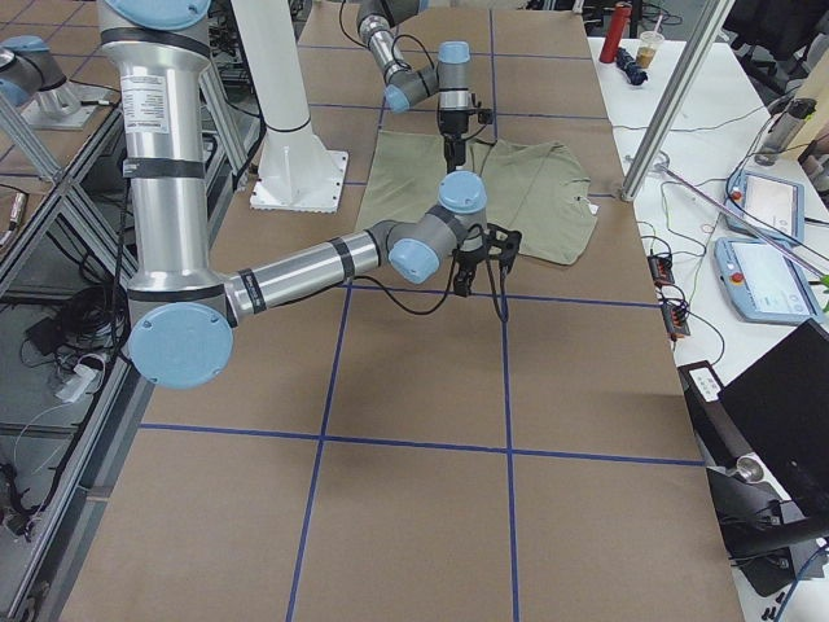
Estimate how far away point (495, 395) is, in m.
1.07
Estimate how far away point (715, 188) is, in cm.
161.7
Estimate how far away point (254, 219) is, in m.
1.39
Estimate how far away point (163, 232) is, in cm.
58.2
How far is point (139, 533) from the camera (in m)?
0.91
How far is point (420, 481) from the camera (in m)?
0.97
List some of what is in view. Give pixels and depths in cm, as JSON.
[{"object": "folded dark blue umbrella", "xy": [626, 61], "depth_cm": 202.9}, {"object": "red cylindrical bottle", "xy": [617, 29], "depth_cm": 195.7}, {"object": "iced coffee cup", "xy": [647, 47], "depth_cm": 202.4}, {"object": "black laptop", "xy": [771, 419], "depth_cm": 89.7}, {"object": "long reacher grabber tool", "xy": [662, 165], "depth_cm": 168.6}, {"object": "aluminium frame post", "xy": [711, 20], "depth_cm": 102.1}]
